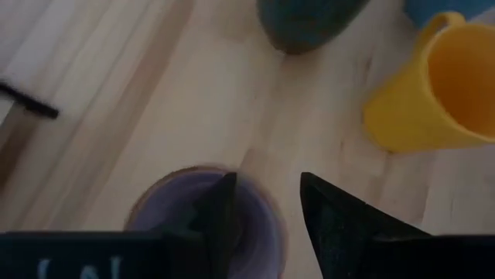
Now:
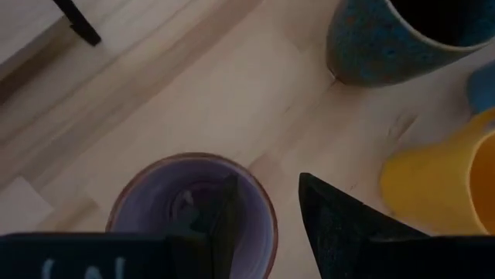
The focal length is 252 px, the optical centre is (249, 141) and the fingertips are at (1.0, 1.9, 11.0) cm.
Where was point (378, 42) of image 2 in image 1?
[301, 5]
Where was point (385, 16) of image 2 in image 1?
out of view
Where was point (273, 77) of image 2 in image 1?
[229, 76]
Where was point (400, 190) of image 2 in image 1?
[384, 127]
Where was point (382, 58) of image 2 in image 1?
[313, 16]
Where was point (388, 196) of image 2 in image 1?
[379, 136]
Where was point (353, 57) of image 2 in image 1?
[290, 26]
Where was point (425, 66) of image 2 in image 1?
[355, 4]
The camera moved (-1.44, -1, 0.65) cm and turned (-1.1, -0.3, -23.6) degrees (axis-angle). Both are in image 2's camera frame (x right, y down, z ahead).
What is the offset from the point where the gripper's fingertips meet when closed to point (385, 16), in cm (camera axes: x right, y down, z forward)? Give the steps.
Same point in image 1: out of view, so can't triangulate
Depth by eye ~ 16.0 cm
Right of the camera ~ 8.8 cm
Down from the camera ~ -8.1 cm
Offset = (right, down, depth) - fingertips = (8.8, -8.1, 16.0) - (1.0, 1.9, 11.0) = (7.8, -10.0, 5.0) cm
If I closed now, would that point be between the fingertips? no
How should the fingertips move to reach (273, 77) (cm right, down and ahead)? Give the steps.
Same point in image 1: (229, 76)
Lens distortion: small
Without the rotation = (229, 76) rotated by (1.1, 0.3, 23.6) degrees = (259, 69)
Shift in x = 259 - 273 = -14 px
Pixels from centre = 259 - 249 = 10 px
Depth = (focal length * move right - pixels from centre * move ahead) / shift = (252 * (-1.44) - 10 * 0.65) / (-14) = (-362.88 - 6.5) / (-14) = -369.38 / (-14) = 26.4 cm
Right of the camera = (x - centre x) * depth / focal length = (273 - 249) * 26.4 / 252 = 2.5 cm
Down from the camera = (y - centre y) * depth / focal length = (77 - 141) * 26.4 / 252 = -6.7 cm
Offset = (right, down, depth) - fingertips = (2.5, -6.7, 26.4) - (1.0, 1.9, 11.0) = (1.5, -8.6, 15.4) cm
If I closed now, would that point be between the fingertips? no
